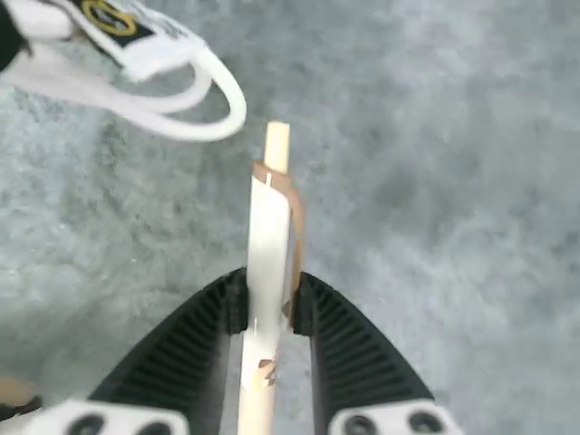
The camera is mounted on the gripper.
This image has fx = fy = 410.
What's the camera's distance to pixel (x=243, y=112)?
It's 16.1 centimetres away.
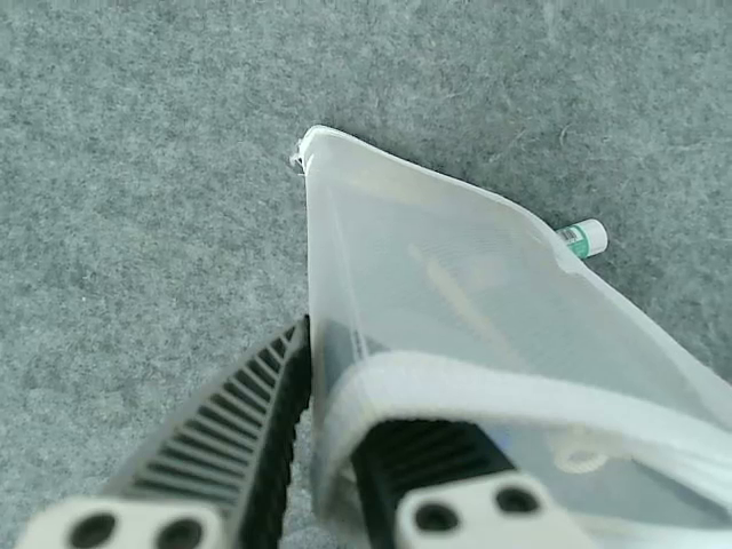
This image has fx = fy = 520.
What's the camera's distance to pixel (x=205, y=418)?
It's 9.4 centimetres away.
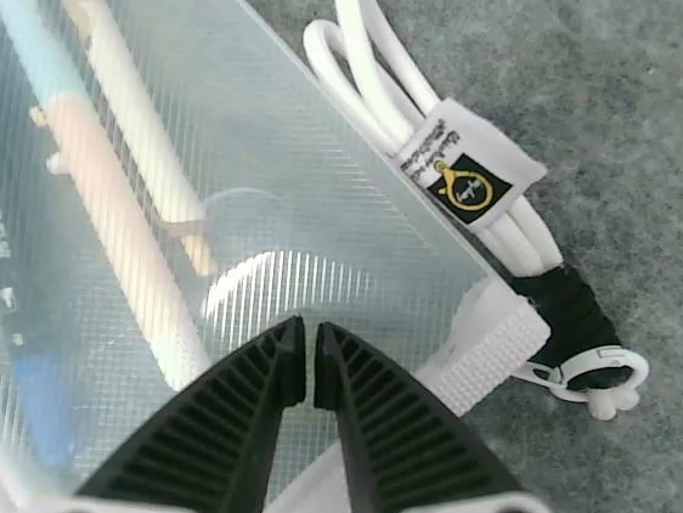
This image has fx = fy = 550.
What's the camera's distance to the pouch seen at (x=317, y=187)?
It's 13.6 centimetres away.
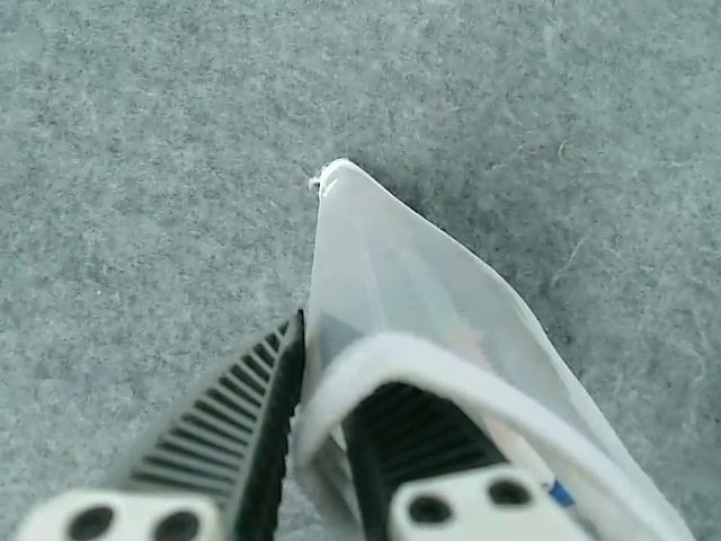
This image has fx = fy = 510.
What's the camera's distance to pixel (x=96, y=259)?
It's 27.7 centimetres away.
